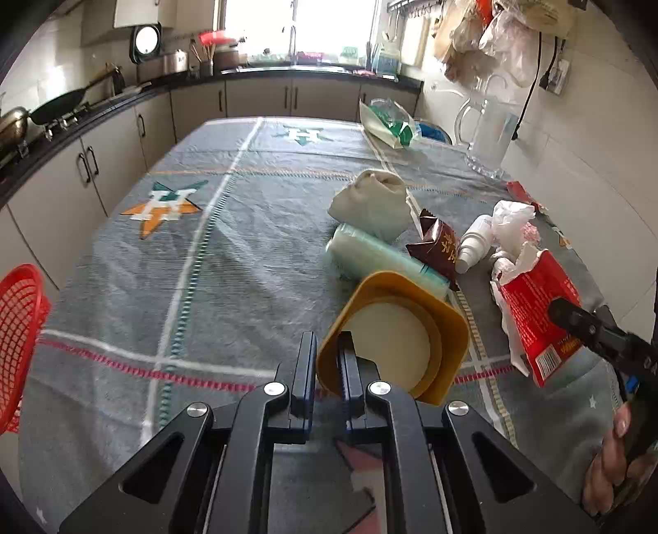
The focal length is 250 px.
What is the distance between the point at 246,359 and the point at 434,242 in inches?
5.99

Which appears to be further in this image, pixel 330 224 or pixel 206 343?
pixel 330 224

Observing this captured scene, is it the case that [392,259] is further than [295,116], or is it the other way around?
[295,116]

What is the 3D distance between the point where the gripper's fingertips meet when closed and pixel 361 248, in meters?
0.065

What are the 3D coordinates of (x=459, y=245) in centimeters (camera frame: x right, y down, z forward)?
(12.1, -2.5, 20.7)

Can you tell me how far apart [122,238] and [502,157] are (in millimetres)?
634

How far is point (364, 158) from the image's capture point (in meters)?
0.348

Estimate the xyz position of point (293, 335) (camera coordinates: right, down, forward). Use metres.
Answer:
(-0.020, 0.037, 0.149)

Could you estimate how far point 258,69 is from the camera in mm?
1007

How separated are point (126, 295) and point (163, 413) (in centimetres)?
9.4

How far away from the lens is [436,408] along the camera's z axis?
0.069 metres

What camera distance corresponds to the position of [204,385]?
11.9 cm

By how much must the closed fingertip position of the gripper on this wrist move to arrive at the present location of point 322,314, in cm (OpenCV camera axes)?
(-0.3, -0.9, 3.1)

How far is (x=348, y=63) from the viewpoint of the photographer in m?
1.341

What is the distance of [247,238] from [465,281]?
7.54 inches

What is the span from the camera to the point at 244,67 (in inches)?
50.01

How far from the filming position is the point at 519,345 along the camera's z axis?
0.134 m

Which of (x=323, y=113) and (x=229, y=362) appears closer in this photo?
(x=229, y=362)

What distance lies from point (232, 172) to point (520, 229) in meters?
0.320

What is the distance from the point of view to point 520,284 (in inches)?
5.84

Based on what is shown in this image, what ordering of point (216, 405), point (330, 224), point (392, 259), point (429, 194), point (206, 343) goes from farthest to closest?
point (429, 194) → point (330, 224) → point (392, 259) → point (206, 343) → point (216, 405)

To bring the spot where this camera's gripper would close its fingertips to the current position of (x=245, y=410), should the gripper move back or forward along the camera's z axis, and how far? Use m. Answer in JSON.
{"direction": "back", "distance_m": 0.065}

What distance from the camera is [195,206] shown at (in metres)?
0.222

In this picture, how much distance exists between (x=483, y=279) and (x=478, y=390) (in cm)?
11.1

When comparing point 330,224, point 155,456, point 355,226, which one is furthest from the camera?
point 330,224

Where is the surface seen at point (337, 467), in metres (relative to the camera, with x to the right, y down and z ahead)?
(0.005, 0.097, 0.099)

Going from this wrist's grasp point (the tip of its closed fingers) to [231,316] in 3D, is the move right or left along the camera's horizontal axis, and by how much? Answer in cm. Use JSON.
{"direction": "left", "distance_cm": 6.0}
